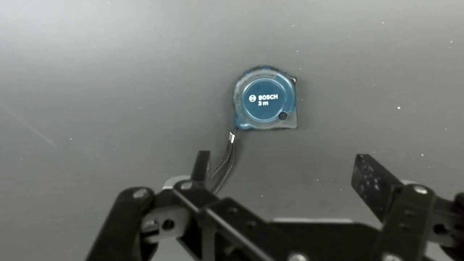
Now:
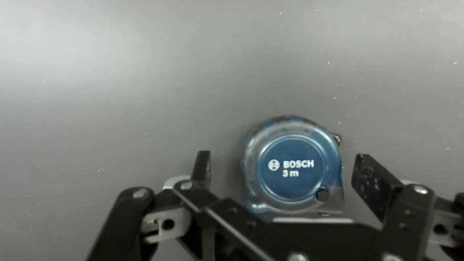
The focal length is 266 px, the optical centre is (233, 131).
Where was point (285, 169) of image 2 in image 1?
[259, 101]
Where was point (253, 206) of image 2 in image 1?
[240, 125]
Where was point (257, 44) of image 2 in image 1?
[242, 13]
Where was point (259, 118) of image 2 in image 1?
[245, 67]
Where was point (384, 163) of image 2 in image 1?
[330, 96]
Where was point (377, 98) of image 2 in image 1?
[327, 50]
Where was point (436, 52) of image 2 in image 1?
[370, 14]
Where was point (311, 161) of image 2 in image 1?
[276, 95]
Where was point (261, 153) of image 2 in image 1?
[244, 90]
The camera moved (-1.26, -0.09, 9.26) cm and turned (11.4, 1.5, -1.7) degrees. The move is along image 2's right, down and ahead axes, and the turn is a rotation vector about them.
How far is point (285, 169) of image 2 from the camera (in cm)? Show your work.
In image 1: (259, 101)
Lens distortion: small
With the camera's turn undone = (259, 101) rotated by (-11.4, -1.5, 1.7) degrees = (252, 155)
Parallax in x = 252 − 285 = -33 px
Pixels from centre = 252 − 233 = 19 px
Depth = (focal length × move right − pixels from centre × move ahead) / parallax = (266 × (-1.26) − 19 × 9.26) / (-33) = (-335.16 − 175.94) / (-33) = -511.1 / (-33) = 15.5 cm
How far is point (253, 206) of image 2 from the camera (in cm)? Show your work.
In image 1: (240, 125)
Lens distortion: small
With the camera's turn undone = (240, 125) rotated by (-11.4, -1.5, 1.7) degrees = (232, 179)
Parallax in y = 179 − 206 = -27 px
Pixels from centre = 179 − 131 = 48 px
Depth = (focal length × move down − pixels from centre × move ahead) / parallax = (266 × (-0.09) − 48 × 9.26) / (-27) = (-23.94 − 444.48) / (-27) = -468.42 / (-27) = 17.3 cm
